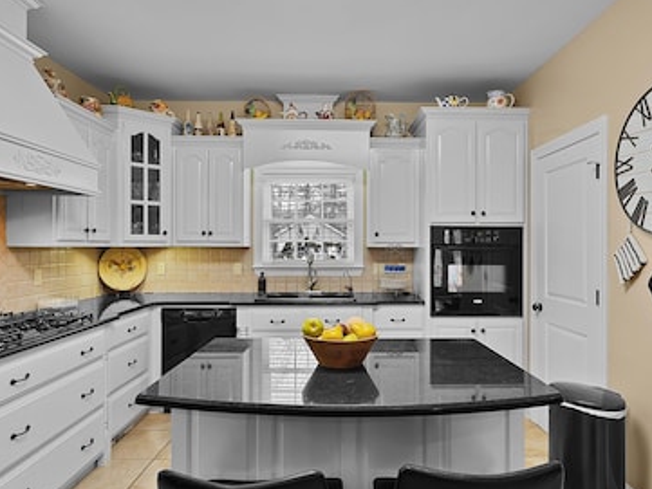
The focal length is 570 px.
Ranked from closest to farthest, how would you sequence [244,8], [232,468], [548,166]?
[232,468] < [244,8] < [548,166]

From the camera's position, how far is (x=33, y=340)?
2680 mm

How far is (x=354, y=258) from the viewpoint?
15.8 feet

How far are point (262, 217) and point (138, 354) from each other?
4.74 ft

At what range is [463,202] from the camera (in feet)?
14.5

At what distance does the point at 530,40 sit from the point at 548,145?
29.1 inches

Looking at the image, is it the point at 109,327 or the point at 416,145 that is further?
the point at 416,145

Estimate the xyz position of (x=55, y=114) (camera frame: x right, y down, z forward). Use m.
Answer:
(-1.45, -0.70, 3.10)

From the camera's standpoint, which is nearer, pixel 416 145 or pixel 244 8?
pixel 244 8

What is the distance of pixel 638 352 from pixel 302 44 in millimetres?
2669

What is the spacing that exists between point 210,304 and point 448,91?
2.63 m

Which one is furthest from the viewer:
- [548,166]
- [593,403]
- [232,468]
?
[548,166]

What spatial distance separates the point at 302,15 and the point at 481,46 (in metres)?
1.25

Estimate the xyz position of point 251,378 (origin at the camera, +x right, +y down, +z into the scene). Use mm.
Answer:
(-251, 456, 1951)

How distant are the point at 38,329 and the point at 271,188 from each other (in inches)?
86.9

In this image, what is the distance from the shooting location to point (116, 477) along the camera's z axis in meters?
3.37

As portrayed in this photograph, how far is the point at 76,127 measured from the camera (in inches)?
154

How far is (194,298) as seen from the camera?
478 cm

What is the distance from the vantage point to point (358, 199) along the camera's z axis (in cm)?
475

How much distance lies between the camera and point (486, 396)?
1.69m

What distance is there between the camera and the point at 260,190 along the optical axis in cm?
474

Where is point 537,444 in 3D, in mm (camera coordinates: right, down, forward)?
(1443, 1366, 3842)

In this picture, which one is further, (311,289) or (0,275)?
(311,289)
